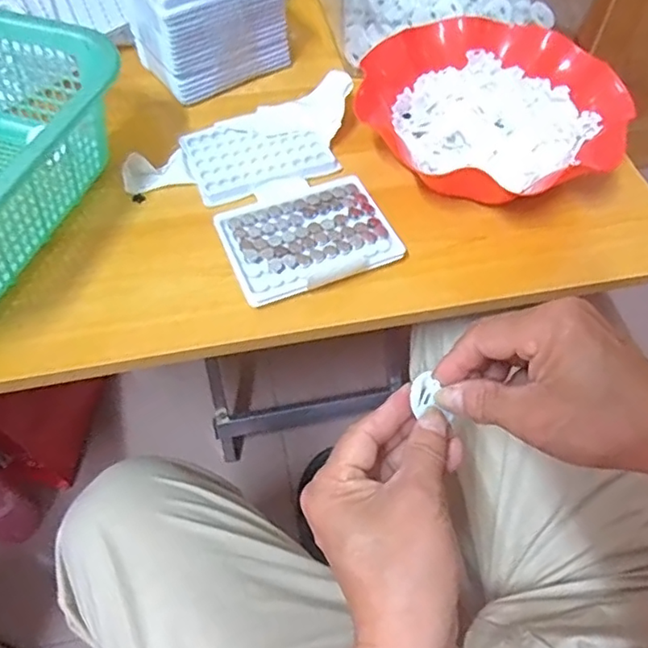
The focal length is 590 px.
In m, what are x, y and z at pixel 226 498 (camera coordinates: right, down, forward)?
(-0.078, 0.139, 0.470)

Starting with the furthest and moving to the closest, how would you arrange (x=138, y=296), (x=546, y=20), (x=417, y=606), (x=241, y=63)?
(x=546, y=20), (x=241, y=63), (x=138, y=296), (x=417, y=606)

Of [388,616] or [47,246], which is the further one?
[47,246]

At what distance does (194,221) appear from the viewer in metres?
0.503

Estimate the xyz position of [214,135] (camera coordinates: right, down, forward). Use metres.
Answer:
(-0.103, -0.177, 0.557)

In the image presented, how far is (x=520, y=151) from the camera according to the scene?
0.515 metres

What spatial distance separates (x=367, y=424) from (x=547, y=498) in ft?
0.711

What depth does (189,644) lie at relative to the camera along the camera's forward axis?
371 mm

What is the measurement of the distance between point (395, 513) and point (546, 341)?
0.111 meters

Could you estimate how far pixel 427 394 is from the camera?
34.2 cm

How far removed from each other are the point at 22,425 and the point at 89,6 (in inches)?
20.06

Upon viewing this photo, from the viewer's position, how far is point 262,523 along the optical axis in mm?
462

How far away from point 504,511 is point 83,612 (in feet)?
1.090

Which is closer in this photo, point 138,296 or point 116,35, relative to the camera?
point 138,296

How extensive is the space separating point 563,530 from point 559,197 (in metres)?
0.283

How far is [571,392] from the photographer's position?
0.284 metres

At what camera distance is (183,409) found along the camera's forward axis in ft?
3.195

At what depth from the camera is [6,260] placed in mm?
437

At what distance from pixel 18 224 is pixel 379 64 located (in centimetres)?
33.3

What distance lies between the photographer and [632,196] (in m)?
0.533

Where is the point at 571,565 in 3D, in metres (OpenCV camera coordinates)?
(0.180, 0.176, 0.432)

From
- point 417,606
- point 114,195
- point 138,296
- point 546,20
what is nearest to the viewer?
point 417,606
